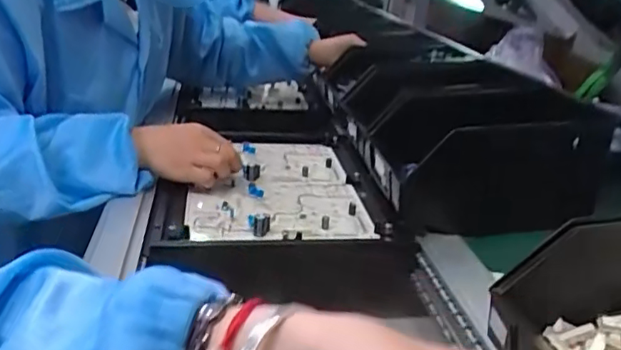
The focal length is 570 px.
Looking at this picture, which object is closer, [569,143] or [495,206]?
[569,143]

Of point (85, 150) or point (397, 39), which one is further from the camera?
point (397, 39)

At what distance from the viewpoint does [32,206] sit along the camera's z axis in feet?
1.820

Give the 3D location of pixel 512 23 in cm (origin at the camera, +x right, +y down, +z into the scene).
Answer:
(37.9, -28.2, 106.2)

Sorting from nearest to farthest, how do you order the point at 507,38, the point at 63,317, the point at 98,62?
1. the point at 63,317
2. the point at 98,62
3. the point at 507,38

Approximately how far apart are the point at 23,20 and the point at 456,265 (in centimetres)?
51.4

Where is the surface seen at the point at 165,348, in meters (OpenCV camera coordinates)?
(-0.058, 0.069, 0.227)

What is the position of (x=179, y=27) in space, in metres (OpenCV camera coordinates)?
(-0.205, -0.231, 0.890)

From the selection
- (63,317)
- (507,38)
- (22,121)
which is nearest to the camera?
(63,317)

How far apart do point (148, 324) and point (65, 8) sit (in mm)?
511

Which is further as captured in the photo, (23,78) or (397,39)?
(397,39)

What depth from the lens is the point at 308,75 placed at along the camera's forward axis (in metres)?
0.961

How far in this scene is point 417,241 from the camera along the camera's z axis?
57.4 cm

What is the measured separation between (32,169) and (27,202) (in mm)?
33

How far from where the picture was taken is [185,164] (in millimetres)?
639

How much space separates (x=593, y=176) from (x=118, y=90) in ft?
1.914

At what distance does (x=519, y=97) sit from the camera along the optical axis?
67.4 centimetres

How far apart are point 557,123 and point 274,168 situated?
0.348 metres

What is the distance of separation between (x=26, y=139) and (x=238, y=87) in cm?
54.8

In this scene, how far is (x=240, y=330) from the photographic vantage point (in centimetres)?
22.7

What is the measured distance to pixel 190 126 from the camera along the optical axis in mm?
636

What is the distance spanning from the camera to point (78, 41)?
2.178ft

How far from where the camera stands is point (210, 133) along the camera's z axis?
647 millimetres
